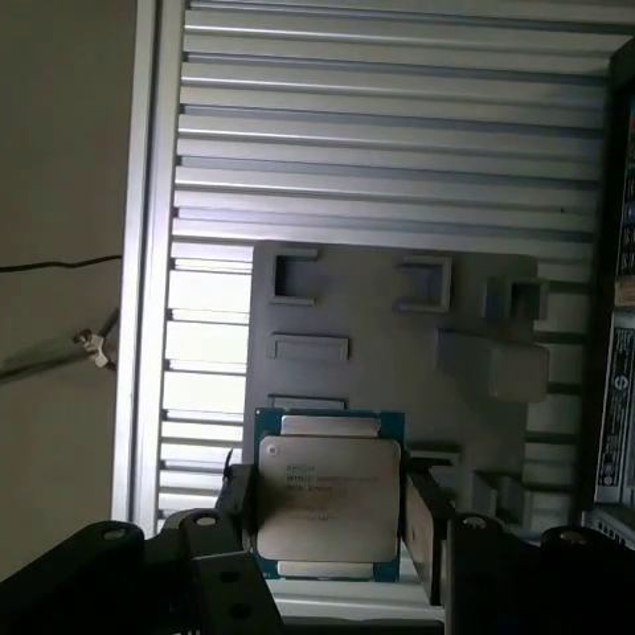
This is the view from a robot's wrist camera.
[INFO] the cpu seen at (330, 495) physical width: 4.3 centimeters
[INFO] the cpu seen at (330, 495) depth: 15.6 centimeters
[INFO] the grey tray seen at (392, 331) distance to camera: 39.9 centimeters
